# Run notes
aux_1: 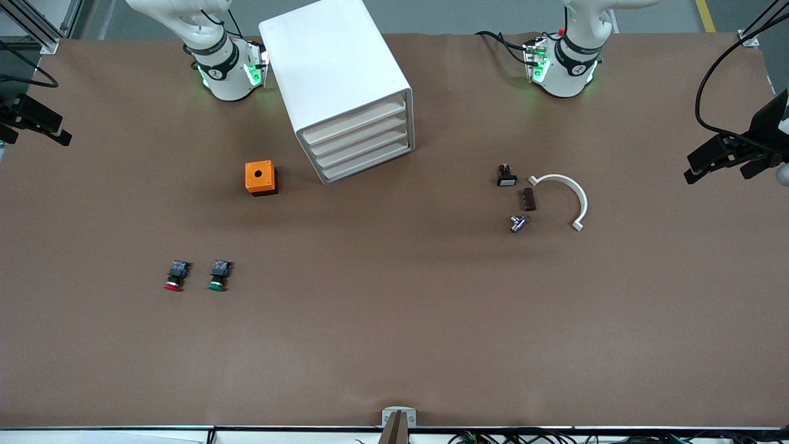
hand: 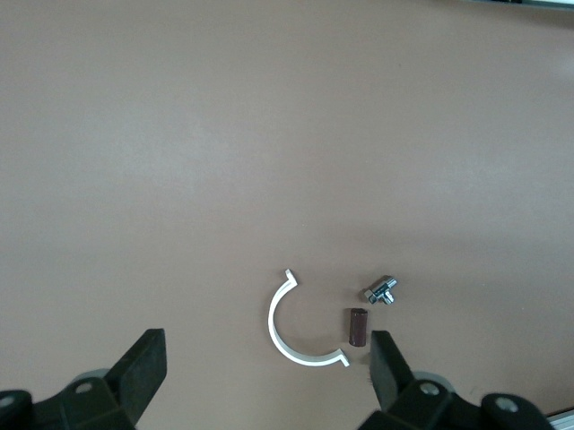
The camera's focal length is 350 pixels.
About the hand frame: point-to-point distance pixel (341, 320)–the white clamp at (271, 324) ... 5.0 in.
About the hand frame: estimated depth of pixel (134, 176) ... 23.7 in.
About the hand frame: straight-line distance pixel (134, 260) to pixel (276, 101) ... 14.6 in.
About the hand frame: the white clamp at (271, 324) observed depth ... 23.9 in.
